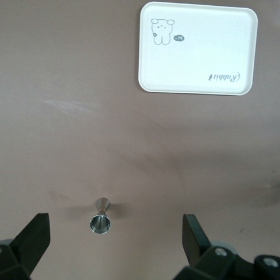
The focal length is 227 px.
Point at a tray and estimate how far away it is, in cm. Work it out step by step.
Position in the image: (198, 48)
Endpoints: (139, 46), (255, 50)
Span in pixels = sqrt((255 - 139)^2 + (50 - 46)^2) = 116 px
Real span: about 31.1 cm
Distance = focal length * real span / span in pixels = 227 * 31.1 / 116 = 60.9 cm
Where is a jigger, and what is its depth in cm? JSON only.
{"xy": [100, 219], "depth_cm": 53.1}
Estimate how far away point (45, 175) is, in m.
0.606
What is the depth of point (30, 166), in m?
0.599
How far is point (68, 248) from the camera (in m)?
0.639
